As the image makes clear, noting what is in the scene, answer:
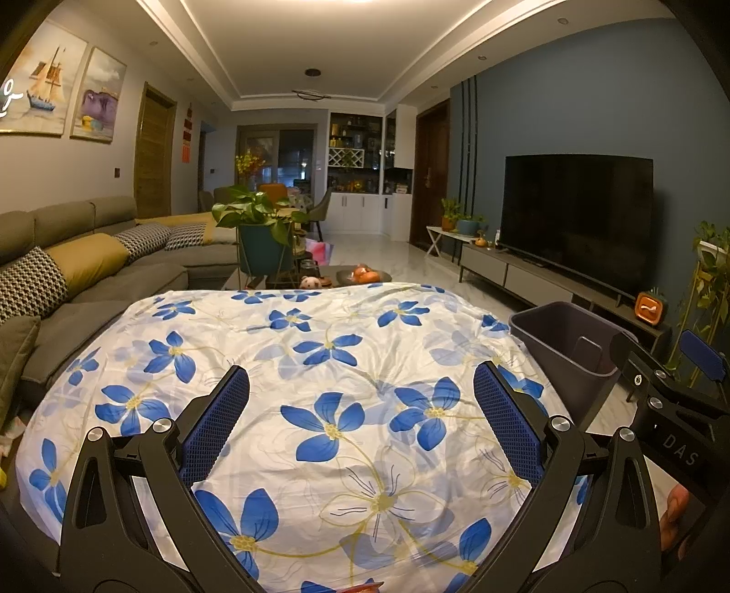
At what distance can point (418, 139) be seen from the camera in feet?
13.687

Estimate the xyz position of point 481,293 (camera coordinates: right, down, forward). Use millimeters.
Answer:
(1052, 18, 2327)

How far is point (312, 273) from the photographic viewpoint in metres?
1.087

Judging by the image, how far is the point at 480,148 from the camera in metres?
2.632

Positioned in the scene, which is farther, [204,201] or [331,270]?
[204,201]

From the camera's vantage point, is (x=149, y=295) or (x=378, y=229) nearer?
(x=149, y=295)

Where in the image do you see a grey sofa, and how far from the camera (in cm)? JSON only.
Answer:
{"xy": [146, 283], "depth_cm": 110.9}

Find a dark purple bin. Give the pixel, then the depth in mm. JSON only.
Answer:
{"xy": [570, 347], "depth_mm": 494}

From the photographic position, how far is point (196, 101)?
2959mm

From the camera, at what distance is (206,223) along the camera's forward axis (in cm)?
201.6

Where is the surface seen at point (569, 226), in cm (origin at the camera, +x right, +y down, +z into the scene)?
(143.9, -45.7, 151.4)

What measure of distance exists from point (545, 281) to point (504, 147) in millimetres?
1549

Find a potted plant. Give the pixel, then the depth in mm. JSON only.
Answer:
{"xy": [261, 228], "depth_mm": 717}

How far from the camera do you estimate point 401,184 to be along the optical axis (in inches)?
185.63

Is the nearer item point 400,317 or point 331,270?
point 400,317

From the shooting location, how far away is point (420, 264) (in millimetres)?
3188

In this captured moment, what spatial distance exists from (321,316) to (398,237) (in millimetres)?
4429

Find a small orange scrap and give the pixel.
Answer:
[365, 589]

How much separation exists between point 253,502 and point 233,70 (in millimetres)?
4453

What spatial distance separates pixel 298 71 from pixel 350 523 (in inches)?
175.81

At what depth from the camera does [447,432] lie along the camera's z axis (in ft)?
0.832
